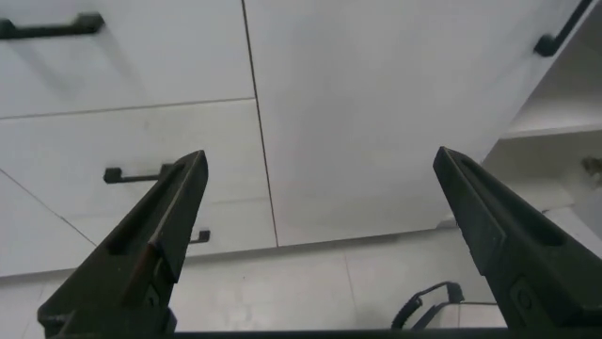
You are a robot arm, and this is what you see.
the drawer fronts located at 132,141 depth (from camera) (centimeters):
41.3
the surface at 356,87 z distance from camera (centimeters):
38.7
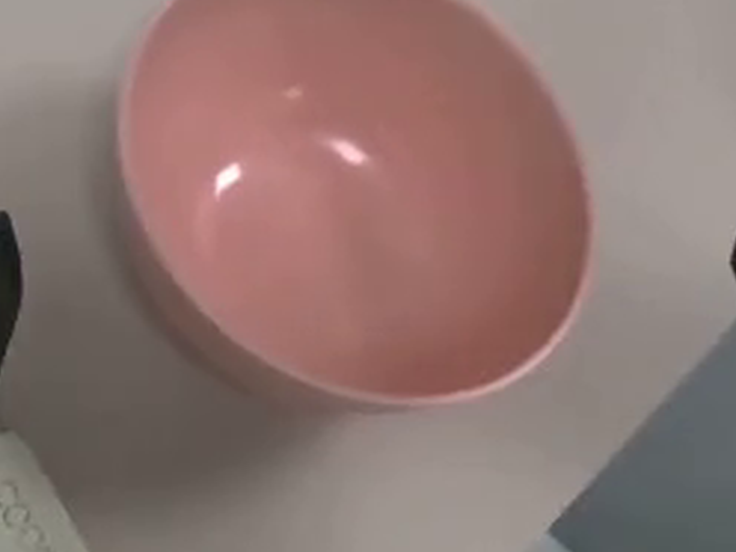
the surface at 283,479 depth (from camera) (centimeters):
30.1
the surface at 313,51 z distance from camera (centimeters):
32.1
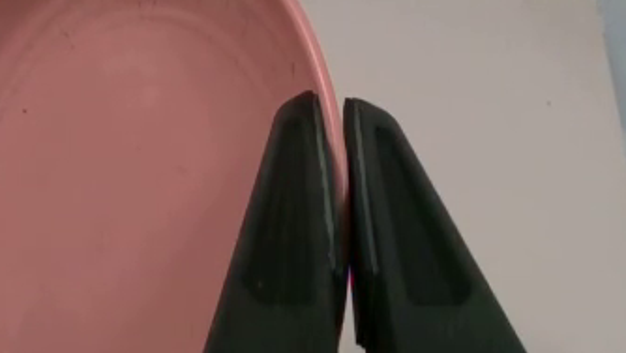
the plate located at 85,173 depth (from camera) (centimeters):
17.6
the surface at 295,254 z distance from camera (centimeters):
8.9
